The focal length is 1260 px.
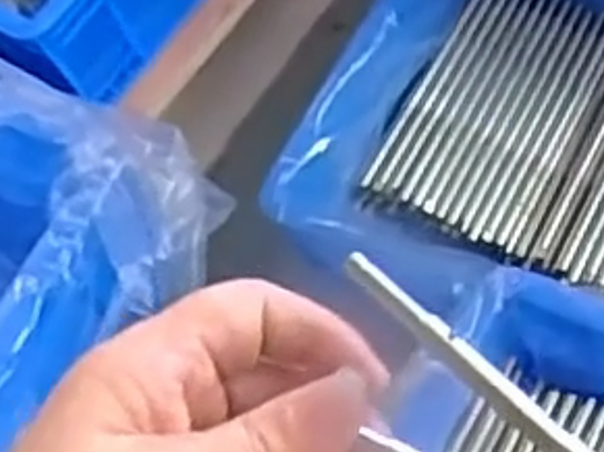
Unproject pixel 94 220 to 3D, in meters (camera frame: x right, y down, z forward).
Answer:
(-0.096, -0.002, 0.638)

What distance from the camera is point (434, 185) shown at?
3.110ft

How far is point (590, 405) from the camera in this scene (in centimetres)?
70.4

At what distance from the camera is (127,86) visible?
37.28 inches

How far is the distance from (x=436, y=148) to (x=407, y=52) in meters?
0.08

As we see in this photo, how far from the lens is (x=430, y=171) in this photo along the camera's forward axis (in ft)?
3.13

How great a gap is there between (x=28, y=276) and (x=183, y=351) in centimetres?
30.8

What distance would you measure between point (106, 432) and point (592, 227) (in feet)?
2.07

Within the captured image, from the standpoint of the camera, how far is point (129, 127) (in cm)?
69.3

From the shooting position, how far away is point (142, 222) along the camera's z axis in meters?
0.65

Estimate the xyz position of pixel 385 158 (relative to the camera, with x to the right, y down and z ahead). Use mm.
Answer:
(63, -51, 960)

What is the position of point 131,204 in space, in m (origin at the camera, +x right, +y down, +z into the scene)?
(-0.081, -0.010, 0.650)

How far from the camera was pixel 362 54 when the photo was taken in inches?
36.10

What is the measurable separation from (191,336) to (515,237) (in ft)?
1.96

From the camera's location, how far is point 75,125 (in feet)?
2.18

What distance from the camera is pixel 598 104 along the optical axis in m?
0.95
